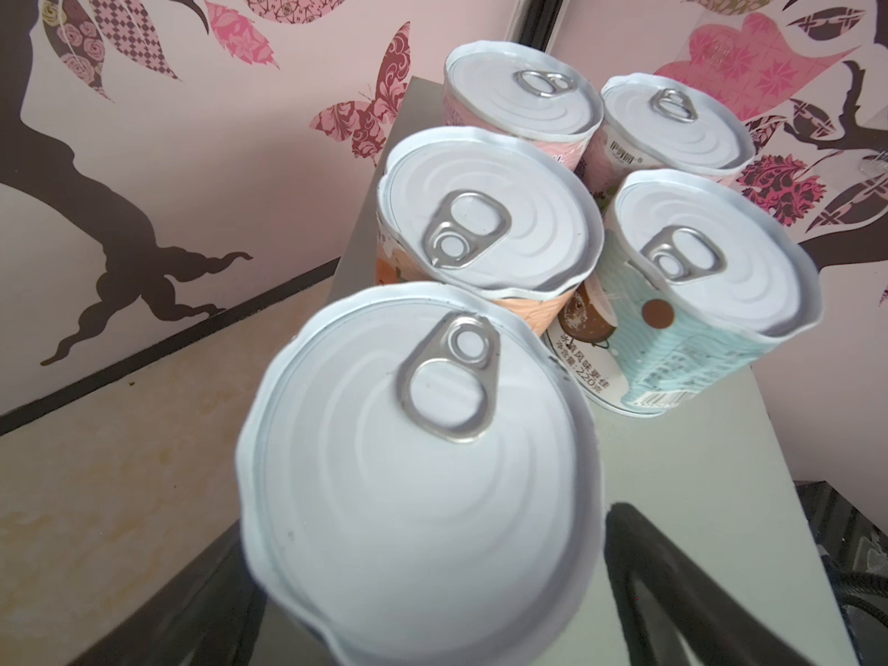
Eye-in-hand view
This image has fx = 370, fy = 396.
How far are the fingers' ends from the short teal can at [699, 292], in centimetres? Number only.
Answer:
10.5
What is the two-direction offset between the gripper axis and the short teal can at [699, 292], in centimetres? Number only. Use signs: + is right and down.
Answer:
[8.5, -4.1]
